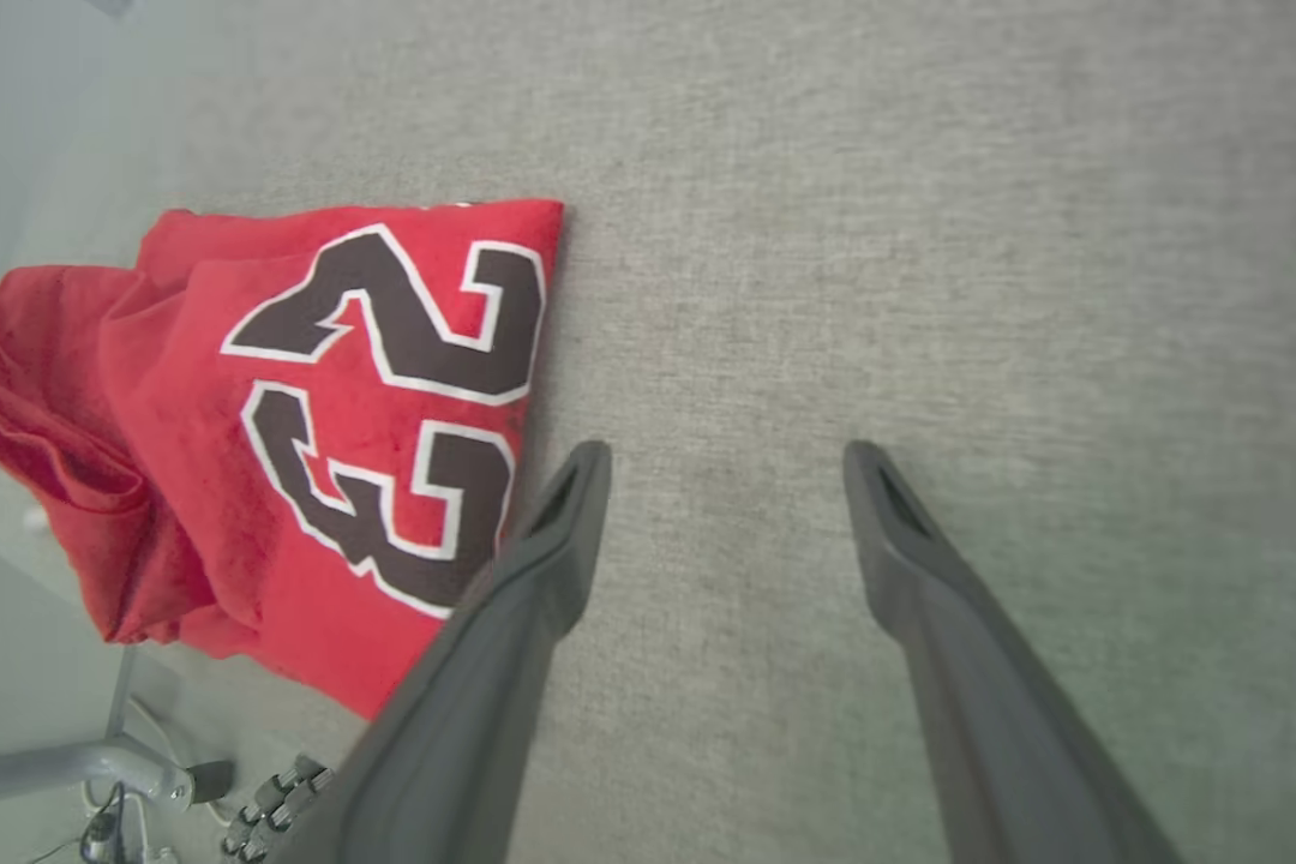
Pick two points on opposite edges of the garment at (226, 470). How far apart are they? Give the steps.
Real span ≈ 13.9 cm
Opposite edges: (195, 646), (272, 220)
Span in pixels = √((272 − 195)² + (646 − 220)²) = 433 px
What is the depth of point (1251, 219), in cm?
9.6
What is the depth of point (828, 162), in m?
0.127
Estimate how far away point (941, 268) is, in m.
0.114
